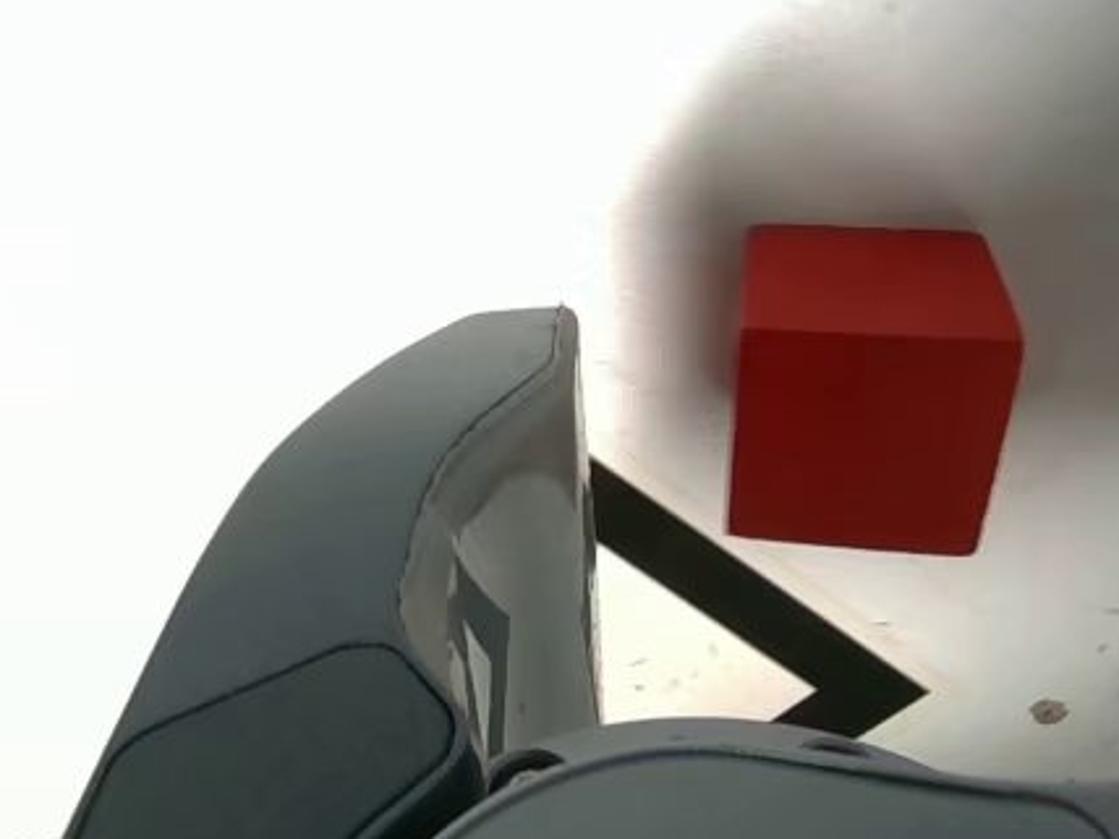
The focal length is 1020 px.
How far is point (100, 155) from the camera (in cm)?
19.6
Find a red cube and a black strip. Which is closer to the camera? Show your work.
Red cube: at (877, 369), depth: about 14.6 cm
Black strip: at (866, 691), depth: about 23.7 cm
Depths: 14.6 < 23.7
Answer: red cube
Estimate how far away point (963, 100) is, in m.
0.16
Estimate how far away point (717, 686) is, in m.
0.24
